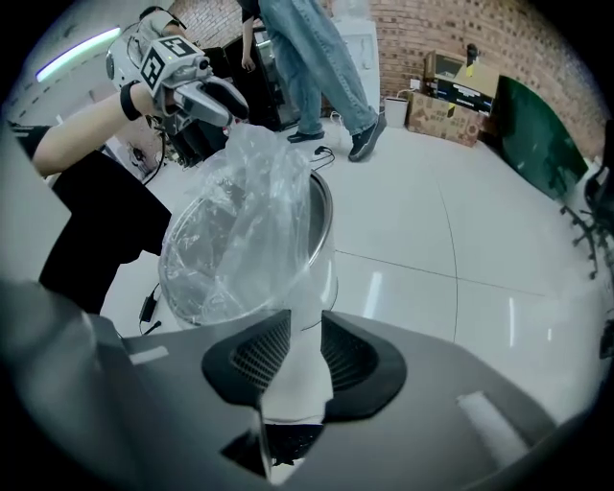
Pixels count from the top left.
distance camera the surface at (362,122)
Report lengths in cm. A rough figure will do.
57 cm
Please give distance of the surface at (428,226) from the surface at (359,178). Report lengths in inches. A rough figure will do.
14 in
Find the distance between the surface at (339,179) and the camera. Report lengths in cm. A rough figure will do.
62 cm
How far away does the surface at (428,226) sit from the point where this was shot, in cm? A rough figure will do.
41 cm
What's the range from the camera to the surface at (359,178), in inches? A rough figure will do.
24 in
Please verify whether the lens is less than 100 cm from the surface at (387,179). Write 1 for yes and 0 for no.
1
